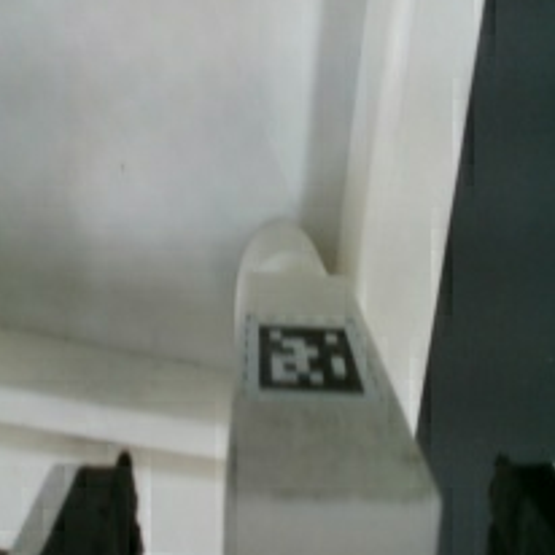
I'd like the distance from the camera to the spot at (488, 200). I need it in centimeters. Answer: About 16.3 centimeters
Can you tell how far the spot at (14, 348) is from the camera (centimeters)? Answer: About 14.2 centimeters
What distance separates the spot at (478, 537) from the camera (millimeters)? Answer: About 187 millimeters
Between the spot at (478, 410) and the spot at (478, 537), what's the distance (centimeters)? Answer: About 3.5 centimeters
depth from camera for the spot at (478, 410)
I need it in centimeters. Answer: About 17.7 centimeters
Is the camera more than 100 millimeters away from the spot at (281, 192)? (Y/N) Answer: Y
